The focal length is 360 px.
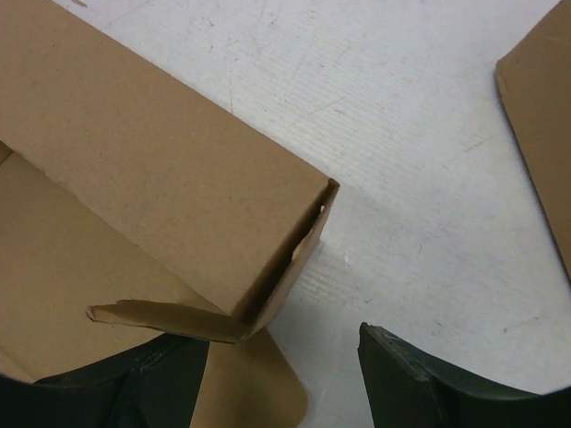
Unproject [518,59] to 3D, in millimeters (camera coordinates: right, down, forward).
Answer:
(126, -83, 194)

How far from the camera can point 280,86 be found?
220 millimetres

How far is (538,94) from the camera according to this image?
0.609 feet

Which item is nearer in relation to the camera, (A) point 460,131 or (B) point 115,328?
(B) point 115,328

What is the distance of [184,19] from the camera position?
234mm

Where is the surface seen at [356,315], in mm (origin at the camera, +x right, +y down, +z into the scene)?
(36, 51, 184)

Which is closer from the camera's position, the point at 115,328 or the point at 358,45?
the point at 115,328

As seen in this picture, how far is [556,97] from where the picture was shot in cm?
17.6

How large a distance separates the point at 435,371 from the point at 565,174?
0.485 ft

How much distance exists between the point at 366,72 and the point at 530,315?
16.2 cm

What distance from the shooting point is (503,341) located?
0.180 metres

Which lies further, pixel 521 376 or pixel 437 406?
pixel 521 376

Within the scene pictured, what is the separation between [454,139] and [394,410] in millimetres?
163

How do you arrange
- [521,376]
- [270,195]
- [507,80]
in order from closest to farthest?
[270,195] → [521,376] → [507,80]

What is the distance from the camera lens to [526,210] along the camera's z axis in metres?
0.198

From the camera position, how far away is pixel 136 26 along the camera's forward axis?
233 mm

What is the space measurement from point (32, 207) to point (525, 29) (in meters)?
0.317

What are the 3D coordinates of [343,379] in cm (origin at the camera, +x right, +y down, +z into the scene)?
(2.8, 8.0, 17.5)

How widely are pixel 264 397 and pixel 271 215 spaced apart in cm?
10.9

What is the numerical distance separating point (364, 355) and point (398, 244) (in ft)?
0.259

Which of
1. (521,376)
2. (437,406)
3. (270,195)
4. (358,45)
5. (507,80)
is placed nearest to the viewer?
(437,406)

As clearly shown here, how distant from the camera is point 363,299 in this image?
0.186m

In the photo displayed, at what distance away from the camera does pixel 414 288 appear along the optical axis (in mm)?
187
